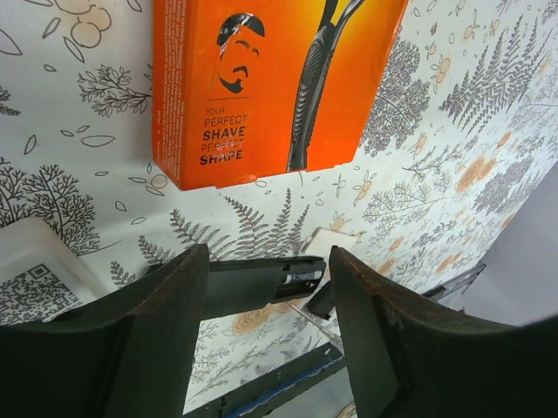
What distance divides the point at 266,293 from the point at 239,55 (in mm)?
167

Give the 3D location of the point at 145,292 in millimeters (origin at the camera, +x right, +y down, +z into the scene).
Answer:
(-34, 21, 91)

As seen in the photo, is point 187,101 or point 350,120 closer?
point 187,101

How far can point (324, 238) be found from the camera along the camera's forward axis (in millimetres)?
266

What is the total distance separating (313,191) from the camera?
221 mm

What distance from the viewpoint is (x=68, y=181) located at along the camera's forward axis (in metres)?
0.127

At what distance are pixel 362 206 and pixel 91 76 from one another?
0.696 ft

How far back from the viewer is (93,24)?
10.4cm

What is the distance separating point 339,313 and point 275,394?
344mm

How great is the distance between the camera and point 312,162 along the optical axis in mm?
165

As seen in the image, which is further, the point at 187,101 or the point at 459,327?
the point at 187,101

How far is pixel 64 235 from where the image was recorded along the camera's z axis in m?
0.138

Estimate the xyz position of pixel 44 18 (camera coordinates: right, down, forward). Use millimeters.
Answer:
(-65, -55, 97)

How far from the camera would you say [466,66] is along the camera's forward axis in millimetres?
244

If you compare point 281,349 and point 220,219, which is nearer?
point 220,219

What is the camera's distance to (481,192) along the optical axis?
44.5 cm

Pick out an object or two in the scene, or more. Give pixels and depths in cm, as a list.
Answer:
- razor pack (262,87): 12.6 cm

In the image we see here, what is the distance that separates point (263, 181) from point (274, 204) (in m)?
0.021
